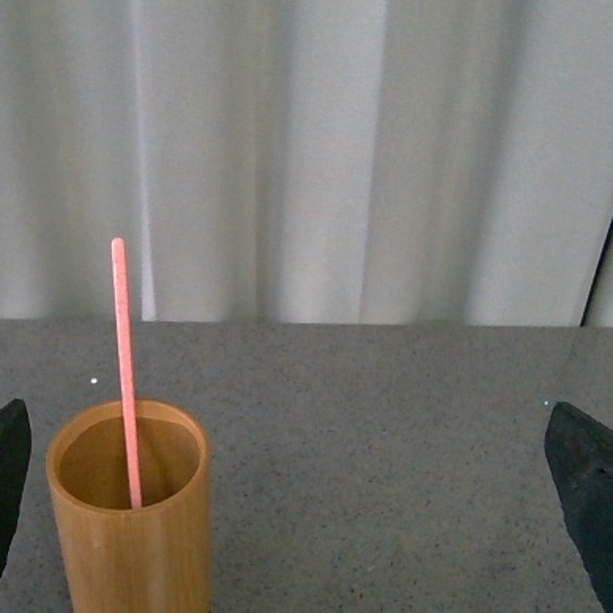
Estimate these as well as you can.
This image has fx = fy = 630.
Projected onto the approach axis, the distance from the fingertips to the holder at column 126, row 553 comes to 11.0 cm.
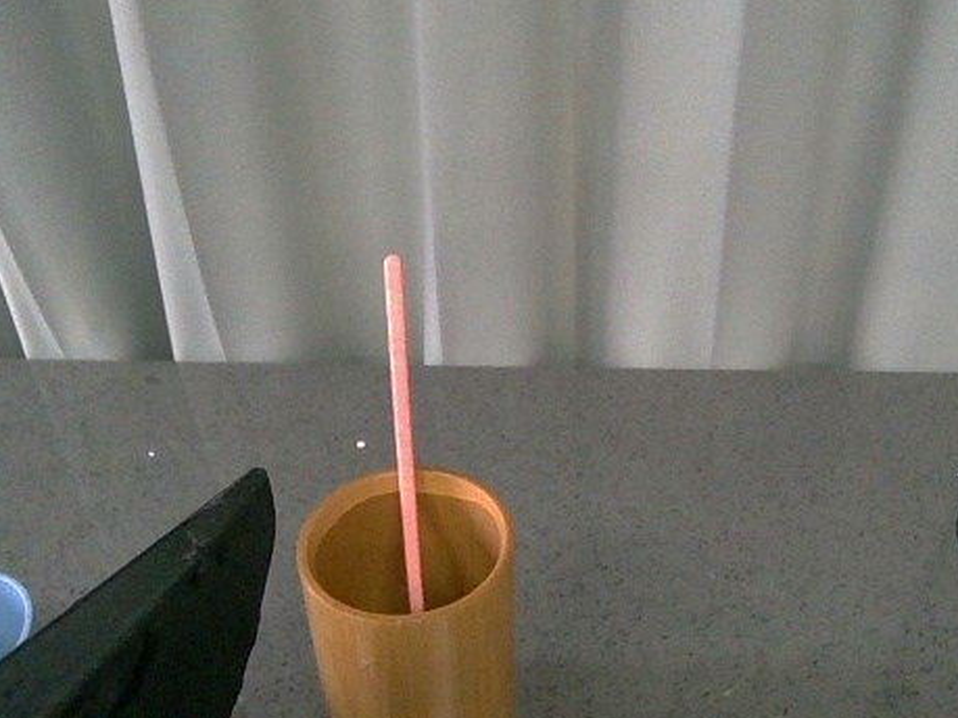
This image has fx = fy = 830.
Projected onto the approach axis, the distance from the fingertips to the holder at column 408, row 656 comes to 11.1 cm.
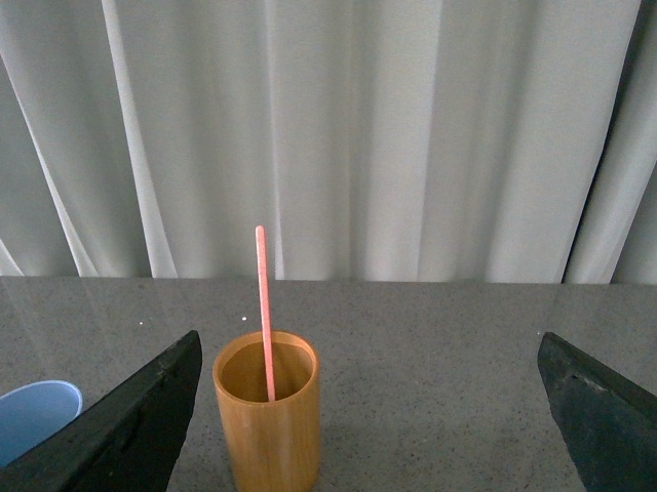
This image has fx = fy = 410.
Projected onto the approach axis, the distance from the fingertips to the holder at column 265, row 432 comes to 11.0 cm.
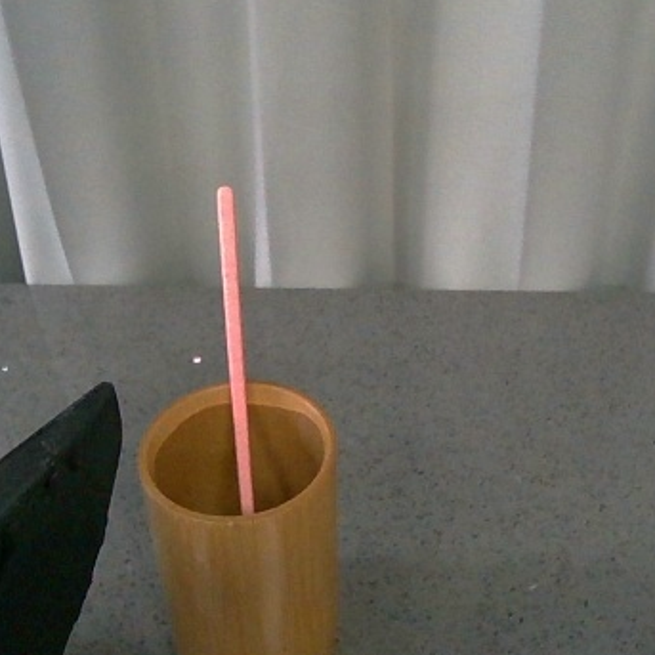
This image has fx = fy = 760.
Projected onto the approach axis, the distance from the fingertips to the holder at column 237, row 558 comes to 11.1 cm.
